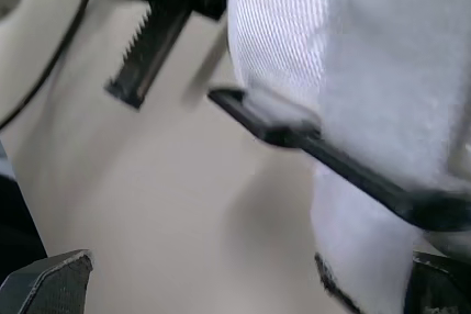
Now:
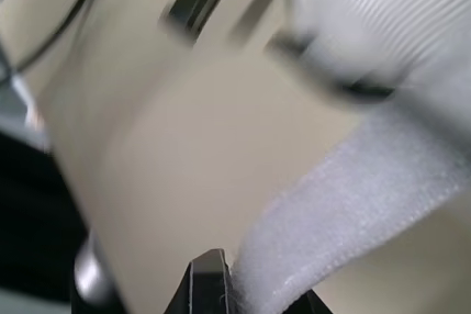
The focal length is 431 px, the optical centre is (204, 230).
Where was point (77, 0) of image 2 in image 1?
[48, 63]
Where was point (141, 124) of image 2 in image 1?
[106, 183]
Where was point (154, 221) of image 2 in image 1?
[119, 278]
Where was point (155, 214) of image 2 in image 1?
[120, 271]
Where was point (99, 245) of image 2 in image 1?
hidden
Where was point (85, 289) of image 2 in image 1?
out of view
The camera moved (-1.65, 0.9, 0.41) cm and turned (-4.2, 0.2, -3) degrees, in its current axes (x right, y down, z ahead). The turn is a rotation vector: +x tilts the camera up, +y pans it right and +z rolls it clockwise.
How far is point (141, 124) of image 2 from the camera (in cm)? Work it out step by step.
Match in image 1: (106, 183)
Lens distortion: small
Without the rotation = (106, 183) rotated by (4.2, -0.2, 3) degrees = (107, 145)
Parallax in x = 107 - 141 = -34 px
Pixels from centre = 107 - 204 = -97 px
Depth = (focal length × move right - pixels from centre × move ahead) / parallax = (431 × (-1.65) - (-97) × 0.41) / (-34) = (-711.15 - (-39.77)) / (-34) = -671.38 / (-34) = 19.7 cm
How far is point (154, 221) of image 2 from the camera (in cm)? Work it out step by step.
Match in image 1: (119, 278)
Lens distortion: small
Without the rotation = (119, 278) rotated by (4.2, -0.2, 3) degrees = (116, 242)
Parallax in x = 116 - 154 = -38 px
Pixels from centre = 116 - 204 = -88 px
Depth = (focal length × move right - pixels from centre × move ahead) / parallax = (431 × (-1.65) - (-88) × 0.41) / (-38) = (-711.15 - (-36.08)) / (-38) = -675.07 / (-38) = 17.8 cm
